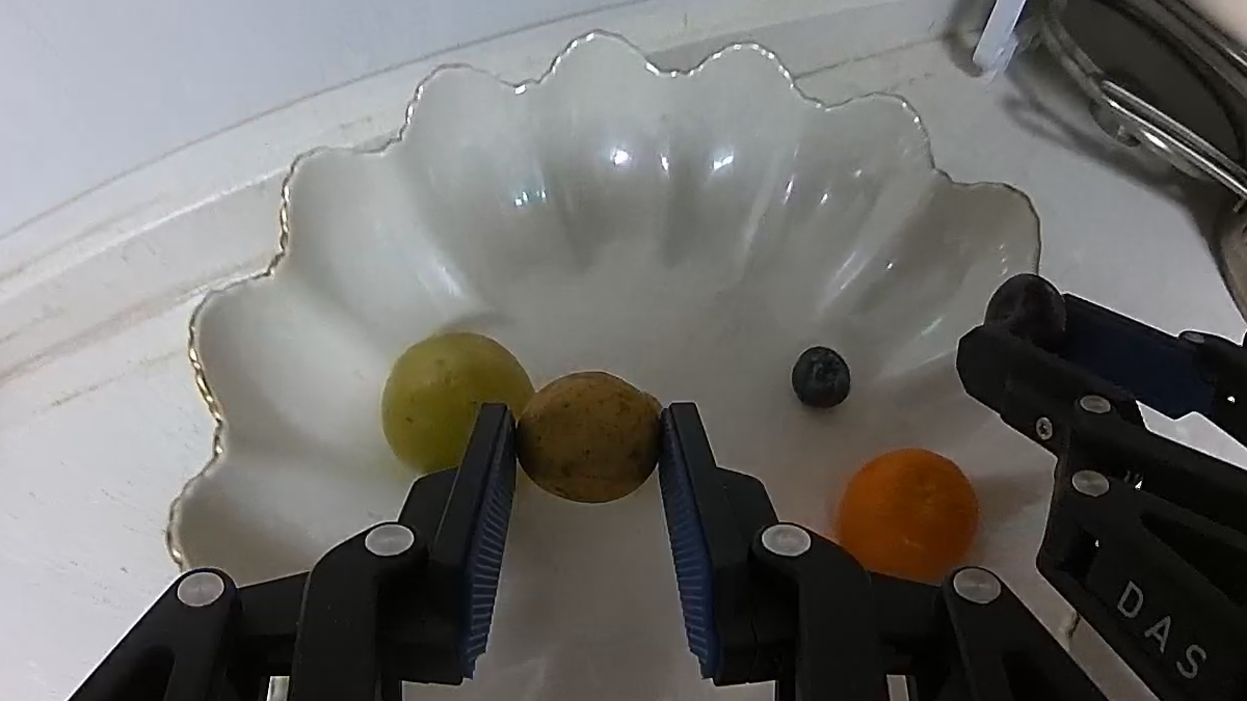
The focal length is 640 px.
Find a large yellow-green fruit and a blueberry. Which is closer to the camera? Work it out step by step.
Large yellow-green fruit: pixel (440, 379), depth ~ 17.3 cm
Blueberry: pixel (821, 379), depth ~ 20.7 cm
Depths: 17.3 < 20.7
Closer: large yellow-green fruit
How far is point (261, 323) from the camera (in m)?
0.173
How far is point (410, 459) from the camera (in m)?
0.174
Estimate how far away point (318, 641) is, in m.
0.055
